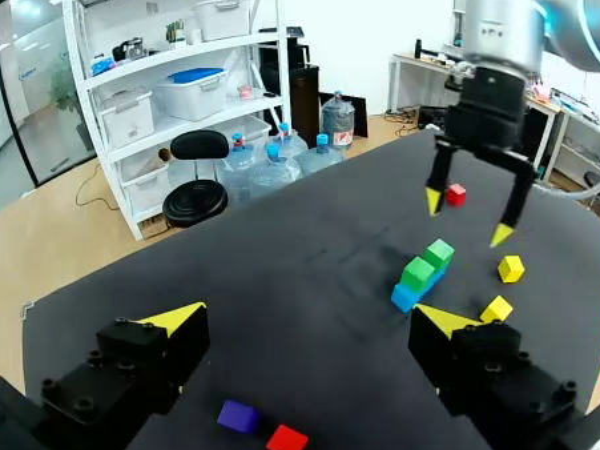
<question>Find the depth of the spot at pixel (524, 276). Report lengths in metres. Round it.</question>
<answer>0.35 metres, roughly.</answer>
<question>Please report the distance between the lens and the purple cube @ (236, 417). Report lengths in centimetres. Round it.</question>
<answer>Close to 22 centimetres.</answer>
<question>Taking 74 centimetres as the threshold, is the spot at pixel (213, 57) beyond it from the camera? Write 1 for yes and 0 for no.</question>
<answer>1</answer>
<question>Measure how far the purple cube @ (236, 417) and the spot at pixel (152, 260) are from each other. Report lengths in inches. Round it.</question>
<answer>I get 12 inches.</answer>
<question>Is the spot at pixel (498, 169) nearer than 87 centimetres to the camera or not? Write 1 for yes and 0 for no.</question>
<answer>1</answer>
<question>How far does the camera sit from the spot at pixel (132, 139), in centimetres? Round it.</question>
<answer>The depth is 120 centimetres.</answer>
